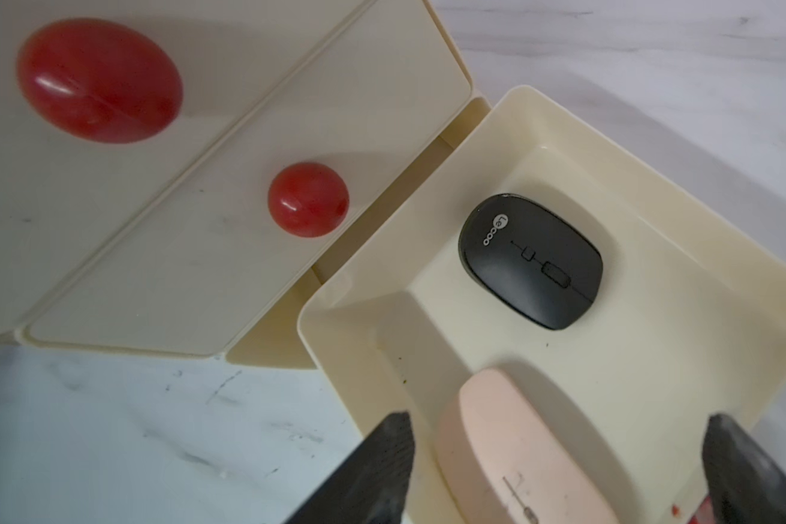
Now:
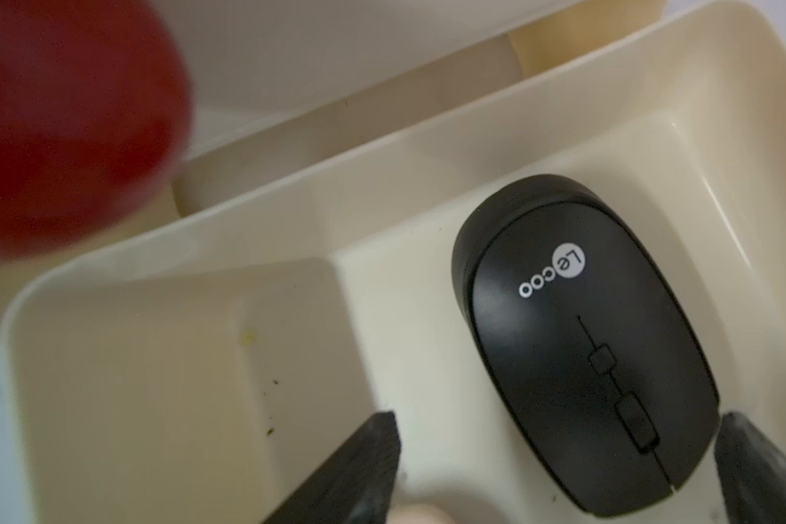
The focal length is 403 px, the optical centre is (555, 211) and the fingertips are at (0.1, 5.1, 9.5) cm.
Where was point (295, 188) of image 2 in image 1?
[380, 236]
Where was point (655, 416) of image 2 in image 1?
[563, 268]
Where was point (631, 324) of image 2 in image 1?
[539, 234]
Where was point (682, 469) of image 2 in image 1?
[591, 291]
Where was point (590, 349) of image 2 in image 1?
[521, 251]
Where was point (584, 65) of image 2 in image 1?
[472, 138]
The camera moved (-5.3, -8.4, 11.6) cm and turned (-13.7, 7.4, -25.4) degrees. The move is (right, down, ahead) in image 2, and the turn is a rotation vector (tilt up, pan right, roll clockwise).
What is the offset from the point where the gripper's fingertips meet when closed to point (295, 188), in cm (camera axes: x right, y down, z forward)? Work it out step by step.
Same point in image 1: (380, 236)
Lens distortion: small
Corrected for the turn = (380, 236) rotated by (13.7, -7.4, 25.4) degrees = (337, 41)
Parallax in y = 41 - 188 = -147 px
Pixels from centre = 41 - 211 = -170 px
Depth = (focal length · move down - pixels from centre · move ahead) / parallax = (403 · (-8.4) - (-170) · 11.6) / (-147) = (-3385.2 - (-1972)) / (-147) = -1413.2 / (-147) = 9.6 cm
Right of the camera = (x - centre x) · depth / focal length = (295 - 555) · 9.6 / 403 = -6.2 cm
Down from the camera = (y - centre y) · depth / focal length = (188 - 211) · 9.6 / 403 = -0.5 cm
From the fingertips = (right, down, depth) - fingertips = (-6.2, -0.5, 9.6) - (0.1, 5.1, 9.5) = (-6.3, -5.6, 0.1) cm
Between the fingers? no
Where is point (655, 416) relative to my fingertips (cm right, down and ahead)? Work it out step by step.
Same point in image 1: (563, 268)
Lens distortion: small
Corrected for the turn = (563, 268) rotated by (13.7, -7.4, 25.4) degrees = (508, 161)
Parallax in y = 161 - 416 = -255 px
Pixels from centre = 161 - 211 = -50 px
Depth = (focal length · move down - pixels from centre · move ahead) / parallax = (403 · (-8.4) - (-50) · 11.6) / (-255) = (-3385.2 - (-580)) / (-255) = -2805.2 / (-255) = 11.0 cm
Right of the camera ≈ 2.7 cm
Down from the camera ≈ 5.2 cm
From the fingertips = (right, down, depth) - fingertips = (2.7, 5.2, 11.0) - (0.1, 5.1, 9.5) = (2.6, 0.1, 1.5) cm
Between the fingers? maybe
